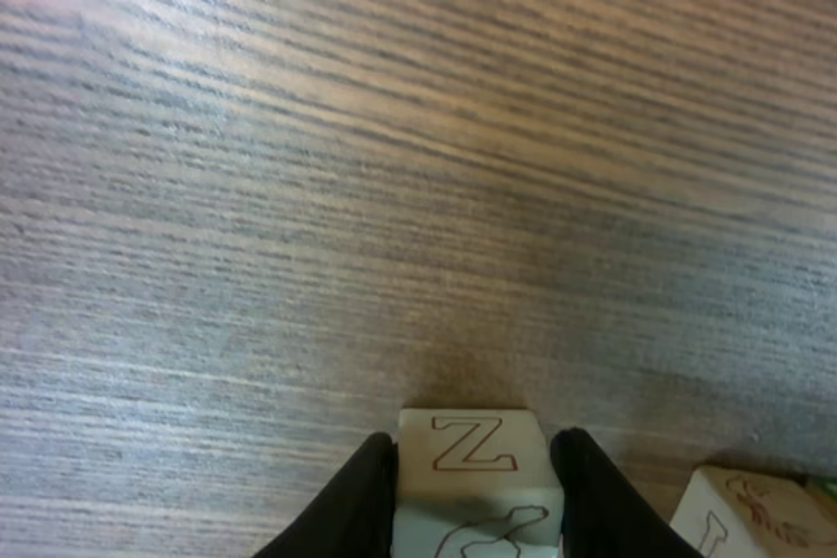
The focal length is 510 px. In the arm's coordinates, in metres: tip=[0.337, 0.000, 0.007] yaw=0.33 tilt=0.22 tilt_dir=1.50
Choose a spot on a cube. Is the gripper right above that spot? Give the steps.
Cube: pixel (479, 493)
Going straight down, the gripper lands at: (474, 458)
Gap right in the picture ≈ 0.000 m
Gap up in the picture ≈ 0.000 m
Picture right, in the arm's axes = (cos(yaw), sin(yaw)) = (cos(0.33), sin(0.33)) = (0.946, 0.324)
Picture up, in the arm's axes = (-sin(yaw), cos(yaw)) = (-0.324, 0.946)
Move = gap right · picture right + gap up · picture up = 0.000 · (0.946, 0.324) + 0.000 · (-0.324, 0.946) = (0.000, 0.000) m
Goal = tip + move = (0.337, 0.000) + (0.000, 0.000) = (0.337, 0.000) m
Length of the move = √(0.000² + 0.000²) = 0.000 m
Lined up (within 0.02 m)? 0.000 < 0.02, so yes
